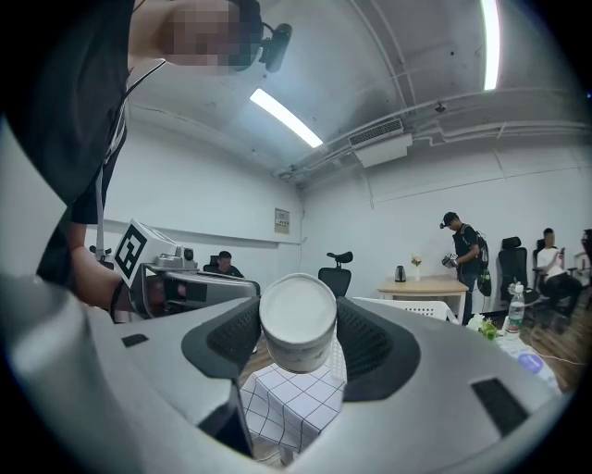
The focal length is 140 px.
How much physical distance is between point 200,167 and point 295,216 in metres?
2.494

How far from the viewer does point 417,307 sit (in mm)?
376

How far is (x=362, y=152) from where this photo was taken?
6.834 feet

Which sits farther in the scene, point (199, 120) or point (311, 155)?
point (311, 155)

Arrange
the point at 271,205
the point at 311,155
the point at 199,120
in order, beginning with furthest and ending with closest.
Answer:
the point at 271,205
the point at 311,155
the point at 199,120

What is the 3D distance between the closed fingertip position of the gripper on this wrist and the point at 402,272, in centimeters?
220.8

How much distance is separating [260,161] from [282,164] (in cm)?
50.4

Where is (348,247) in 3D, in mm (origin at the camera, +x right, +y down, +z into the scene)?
(1074, 307, 2868)

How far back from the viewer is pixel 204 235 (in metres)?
2.085

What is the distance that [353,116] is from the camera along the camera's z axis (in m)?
1.914

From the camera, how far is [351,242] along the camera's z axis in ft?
9.252

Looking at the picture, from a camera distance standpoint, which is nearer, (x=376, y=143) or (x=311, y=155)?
(x=376, y=143)

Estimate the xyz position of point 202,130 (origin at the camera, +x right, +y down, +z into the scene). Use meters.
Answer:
(-1.687, -1.799, 1.821)

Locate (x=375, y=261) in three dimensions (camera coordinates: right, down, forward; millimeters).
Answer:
(1478, 543, 2444)

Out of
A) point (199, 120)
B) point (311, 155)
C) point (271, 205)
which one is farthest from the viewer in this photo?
point (271, 205)

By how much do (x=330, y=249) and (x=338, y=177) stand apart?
5.741 ft

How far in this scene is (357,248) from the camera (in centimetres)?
271.9

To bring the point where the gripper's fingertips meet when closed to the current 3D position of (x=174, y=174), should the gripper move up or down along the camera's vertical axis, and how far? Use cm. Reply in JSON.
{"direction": "up", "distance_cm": 99.6}

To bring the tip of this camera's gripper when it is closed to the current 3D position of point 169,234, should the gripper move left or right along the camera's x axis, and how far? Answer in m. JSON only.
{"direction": "left", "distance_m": 1.934}

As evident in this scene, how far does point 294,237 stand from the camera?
11.951 ft

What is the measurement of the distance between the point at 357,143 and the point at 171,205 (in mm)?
3118

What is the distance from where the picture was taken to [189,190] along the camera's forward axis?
1.876 meters

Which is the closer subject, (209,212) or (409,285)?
(409,285)

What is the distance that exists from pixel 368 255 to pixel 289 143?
106.96 inches

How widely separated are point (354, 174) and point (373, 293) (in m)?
2.538

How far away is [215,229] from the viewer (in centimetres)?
217.3

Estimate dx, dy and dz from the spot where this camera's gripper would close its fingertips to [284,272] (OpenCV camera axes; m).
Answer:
(-0.327, 0.908, 3.198)
